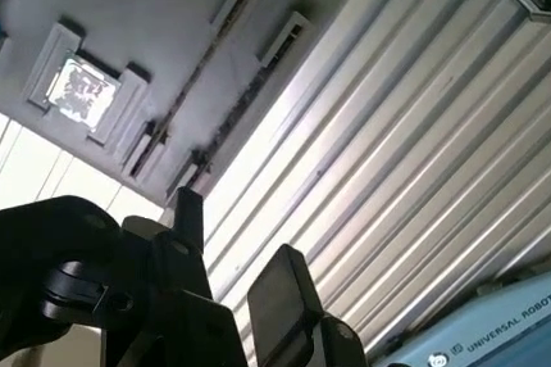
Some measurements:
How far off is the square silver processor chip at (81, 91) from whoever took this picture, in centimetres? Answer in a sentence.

The z-distance from the camera to the square silver processor chip at (81, 91) is 31.8 centimetres.

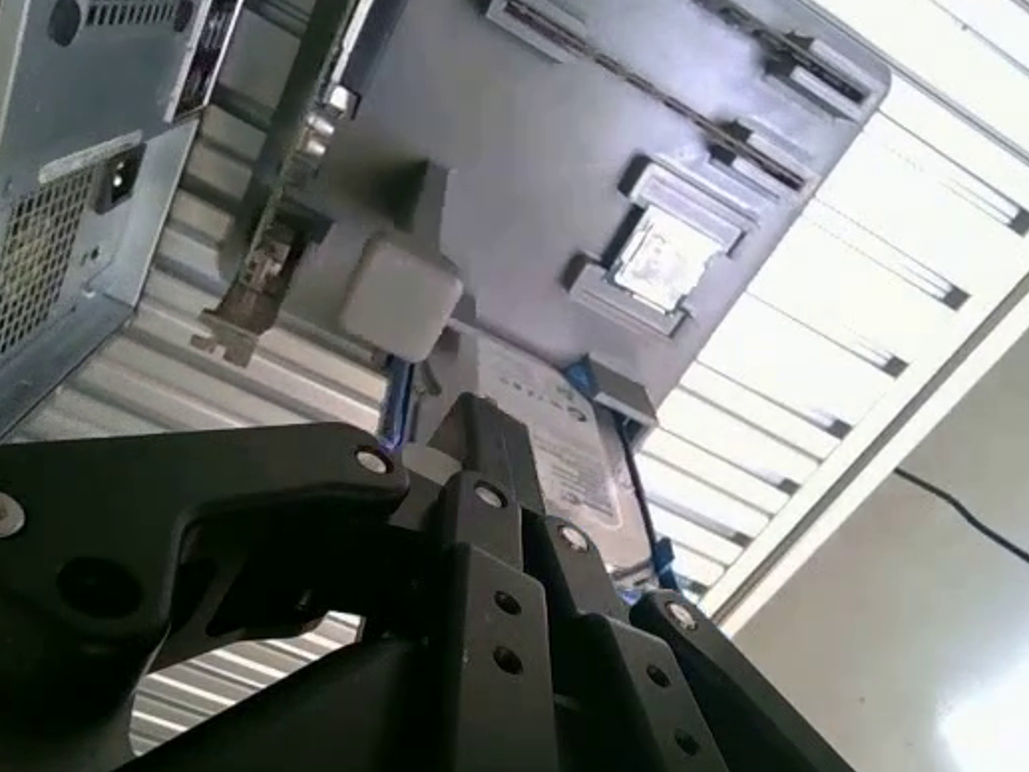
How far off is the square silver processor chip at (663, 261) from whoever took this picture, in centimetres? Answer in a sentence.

The z-distance from the camera to the square silver processor chip at (663, 261) is 33.6 centimetres.

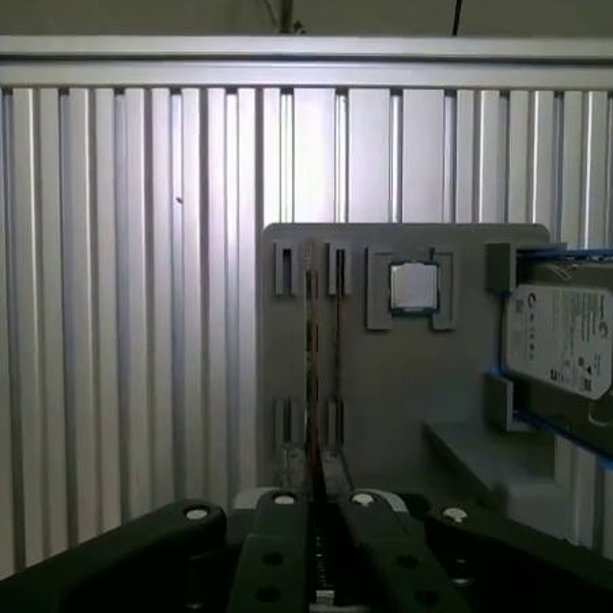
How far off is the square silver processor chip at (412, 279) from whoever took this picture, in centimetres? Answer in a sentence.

The z-distance from the camera to the square silver processor chip at (412, 279) is 37.0 centimetres.

